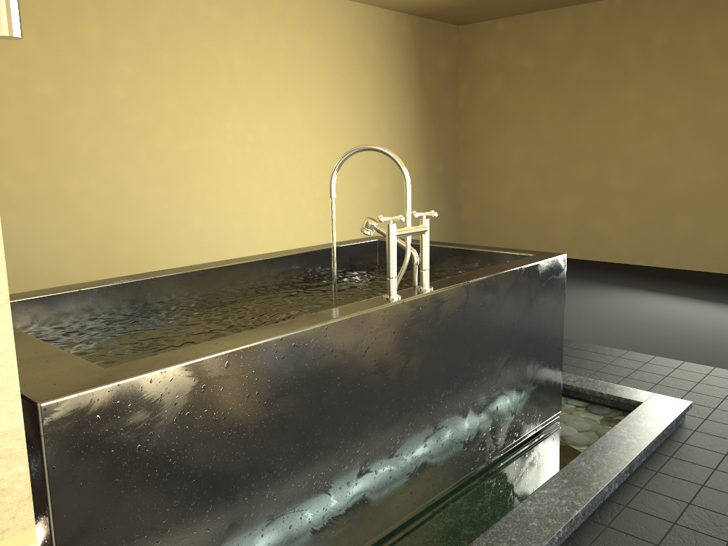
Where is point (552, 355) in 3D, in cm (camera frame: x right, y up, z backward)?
(79, -35, -270)

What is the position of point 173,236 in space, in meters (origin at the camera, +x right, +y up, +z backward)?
(-1.51, 0.29, -5.09)

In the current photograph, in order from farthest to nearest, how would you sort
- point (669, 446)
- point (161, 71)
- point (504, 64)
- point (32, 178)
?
point (504, 64) → point (161, 71) → point (32, 178) → point (669, 446)

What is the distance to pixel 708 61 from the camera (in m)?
5.87

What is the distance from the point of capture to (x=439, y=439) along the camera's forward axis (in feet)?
7.00

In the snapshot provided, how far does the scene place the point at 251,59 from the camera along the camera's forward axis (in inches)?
215

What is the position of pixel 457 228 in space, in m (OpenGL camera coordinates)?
(1.17, 0.55, -8.01)

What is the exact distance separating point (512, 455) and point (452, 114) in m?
5.82

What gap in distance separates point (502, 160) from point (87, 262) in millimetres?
4762

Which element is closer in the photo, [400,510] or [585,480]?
[400,510]

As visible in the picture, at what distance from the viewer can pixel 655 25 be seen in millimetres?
6134

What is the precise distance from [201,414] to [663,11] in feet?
20.7

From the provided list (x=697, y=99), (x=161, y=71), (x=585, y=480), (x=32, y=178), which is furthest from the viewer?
(x=697, y=99)

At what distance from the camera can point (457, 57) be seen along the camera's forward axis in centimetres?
762

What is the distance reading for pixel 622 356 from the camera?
12.2 ft

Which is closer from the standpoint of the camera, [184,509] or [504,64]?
[184,509]

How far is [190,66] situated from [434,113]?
3250 millimetres

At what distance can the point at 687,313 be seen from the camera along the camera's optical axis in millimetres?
4637

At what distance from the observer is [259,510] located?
5.18 feet

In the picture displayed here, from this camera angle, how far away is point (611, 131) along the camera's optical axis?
6.57 m

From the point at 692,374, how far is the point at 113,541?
3060 millimetres

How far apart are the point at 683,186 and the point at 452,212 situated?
263 centimetres
